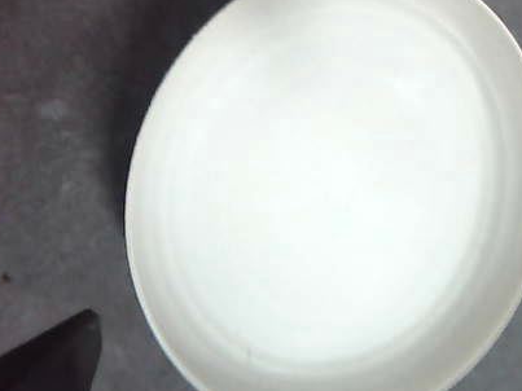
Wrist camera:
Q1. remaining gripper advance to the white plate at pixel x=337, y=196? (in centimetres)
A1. 14.7 centimetres.

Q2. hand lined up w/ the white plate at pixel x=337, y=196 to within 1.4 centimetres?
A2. No.

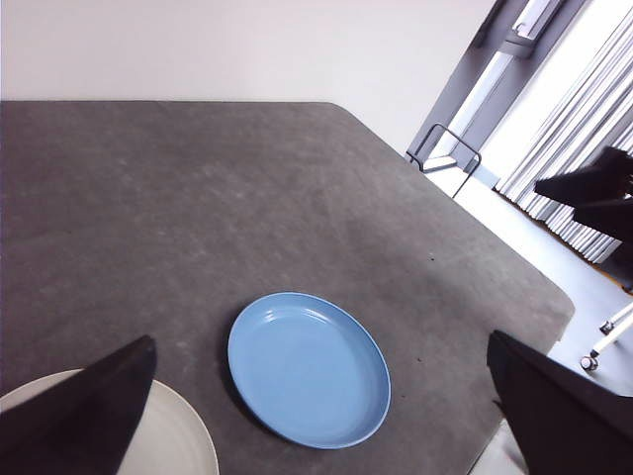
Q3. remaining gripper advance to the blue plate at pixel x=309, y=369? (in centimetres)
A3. 33.4 centimetres.

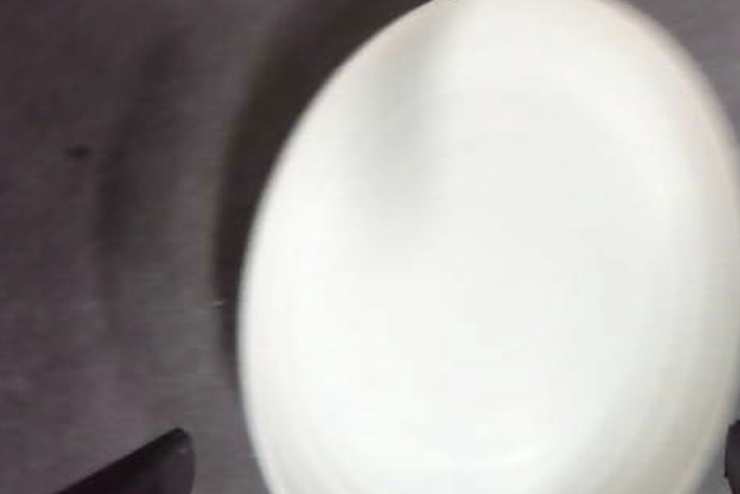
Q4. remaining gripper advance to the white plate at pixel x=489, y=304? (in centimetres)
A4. 12.0 centimetres.

